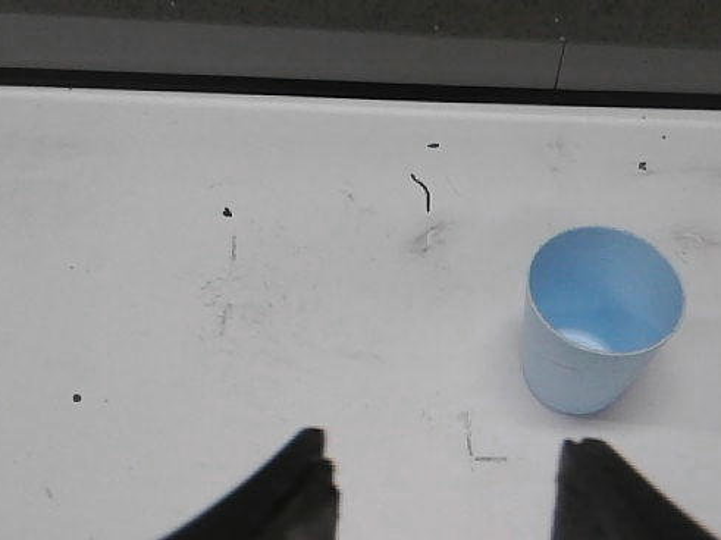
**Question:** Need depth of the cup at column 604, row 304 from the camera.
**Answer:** Maybe 40.1 cm.

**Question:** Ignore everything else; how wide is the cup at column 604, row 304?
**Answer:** Around 7.2 cm, I'd say.

